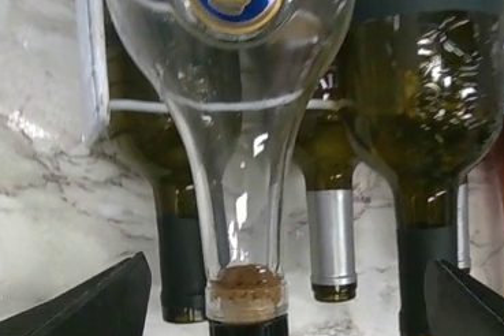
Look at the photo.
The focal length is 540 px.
**Find the distance between the wine bottle at (146, 135) and the camera. Roughly is fine.**
roughly 269 mm

**Which side of the fingers is the wine bottle at (146, 135) on, and how far over? Roughly is fine.**
left 75 mm

